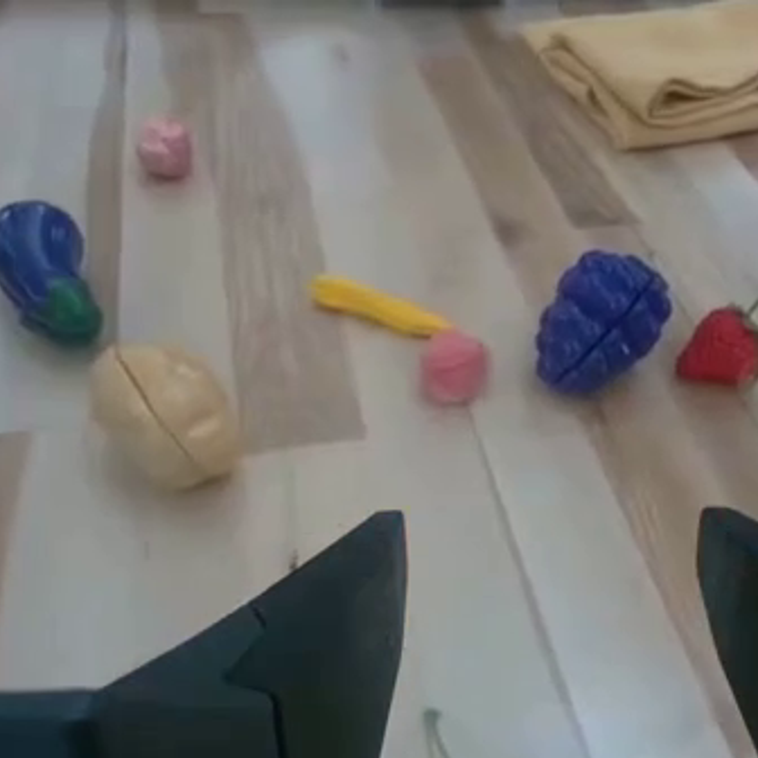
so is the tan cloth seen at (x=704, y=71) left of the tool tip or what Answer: No.
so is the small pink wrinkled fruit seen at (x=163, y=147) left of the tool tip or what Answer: Yes.
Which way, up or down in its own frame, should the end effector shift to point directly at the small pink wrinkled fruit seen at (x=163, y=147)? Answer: Up.
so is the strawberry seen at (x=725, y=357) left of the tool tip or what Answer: No.
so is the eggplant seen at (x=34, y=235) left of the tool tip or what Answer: Yes.
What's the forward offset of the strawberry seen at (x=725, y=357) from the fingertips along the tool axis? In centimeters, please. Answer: 20.8 centimeters.
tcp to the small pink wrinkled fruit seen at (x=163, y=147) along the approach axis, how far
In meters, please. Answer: 0.289 meters.
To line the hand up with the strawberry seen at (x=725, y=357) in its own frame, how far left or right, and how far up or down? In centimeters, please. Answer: Right by 9.2 centimeters; down by 3.3 centimeters.
